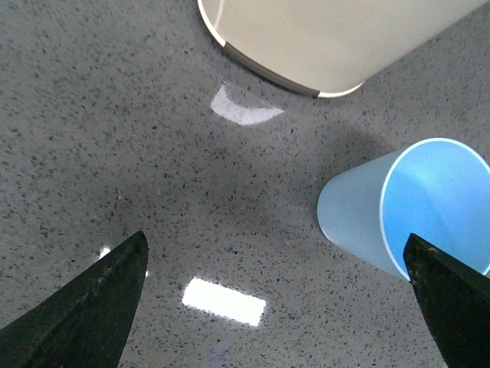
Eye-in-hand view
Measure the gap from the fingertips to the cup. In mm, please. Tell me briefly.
My estimate: 145 mm.

